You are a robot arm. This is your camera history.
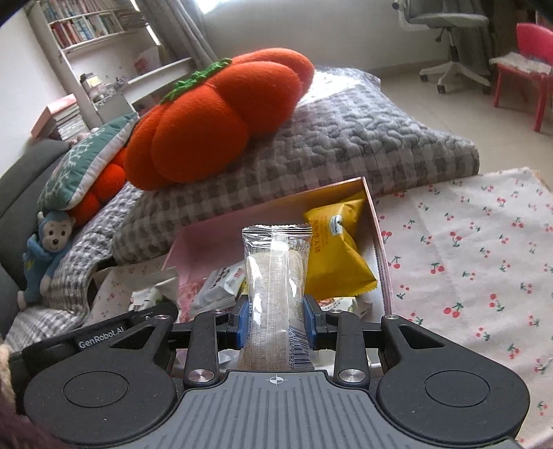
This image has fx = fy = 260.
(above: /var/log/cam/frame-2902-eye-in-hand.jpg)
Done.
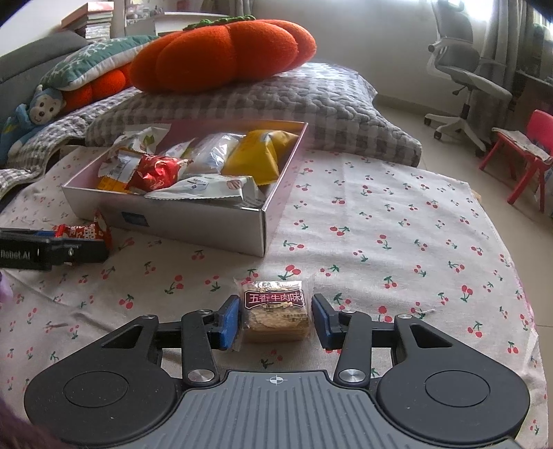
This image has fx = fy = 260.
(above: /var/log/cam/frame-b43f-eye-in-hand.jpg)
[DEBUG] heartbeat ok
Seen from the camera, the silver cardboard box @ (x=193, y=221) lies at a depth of 19 centimetres.
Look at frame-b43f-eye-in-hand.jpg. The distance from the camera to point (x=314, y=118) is 34 centimetres.
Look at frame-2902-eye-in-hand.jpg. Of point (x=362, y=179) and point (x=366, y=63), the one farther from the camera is point (x=366, y=63).
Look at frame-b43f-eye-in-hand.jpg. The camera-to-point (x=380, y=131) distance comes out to 33 centimetres.
